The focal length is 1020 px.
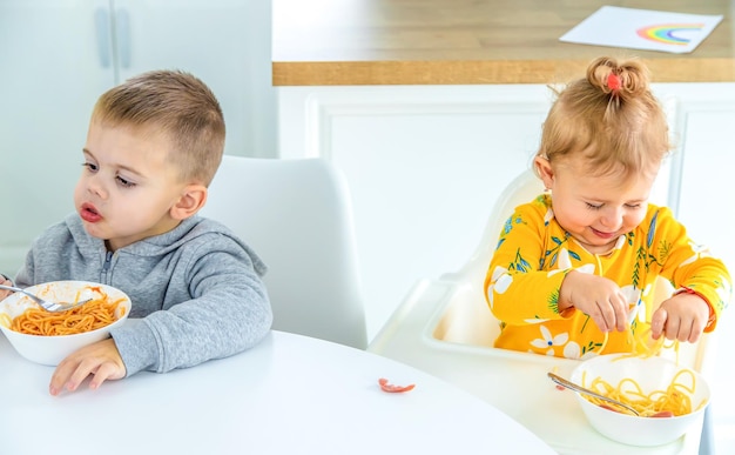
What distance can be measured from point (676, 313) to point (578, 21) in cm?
124

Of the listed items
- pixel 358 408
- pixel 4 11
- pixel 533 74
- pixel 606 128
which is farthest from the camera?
pixel 4 11

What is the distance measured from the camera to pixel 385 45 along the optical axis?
223 centimetres

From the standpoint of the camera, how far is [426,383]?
1112mm

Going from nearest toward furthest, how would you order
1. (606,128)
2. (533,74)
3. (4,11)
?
(606,128), (533,74), (4,11)

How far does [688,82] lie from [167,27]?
1.26 meters

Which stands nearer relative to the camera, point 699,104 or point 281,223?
point 281,223

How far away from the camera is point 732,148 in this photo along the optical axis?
227cm

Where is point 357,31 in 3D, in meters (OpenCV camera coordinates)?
(-0.02, -0.45, 2.32)

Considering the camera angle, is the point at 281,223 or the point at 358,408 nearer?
the point at 358,408

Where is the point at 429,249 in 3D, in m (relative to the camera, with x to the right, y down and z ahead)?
(0.14, 0.05, 2.39)

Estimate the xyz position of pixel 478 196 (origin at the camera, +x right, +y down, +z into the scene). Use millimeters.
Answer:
(252, -69, 2322)

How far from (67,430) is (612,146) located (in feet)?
2.68

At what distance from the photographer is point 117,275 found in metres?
1.39

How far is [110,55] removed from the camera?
8.49 feet

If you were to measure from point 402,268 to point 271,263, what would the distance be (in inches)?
31.8

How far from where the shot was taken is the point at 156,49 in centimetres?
258

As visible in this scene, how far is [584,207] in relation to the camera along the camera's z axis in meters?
1.46

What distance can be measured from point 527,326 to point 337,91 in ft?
2.63

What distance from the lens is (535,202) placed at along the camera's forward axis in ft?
5.13

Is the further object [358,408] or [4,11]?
[4,11]

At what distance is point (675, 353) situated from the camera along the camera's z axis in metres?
1.47

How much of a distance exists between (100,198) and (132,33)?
132 centimetres
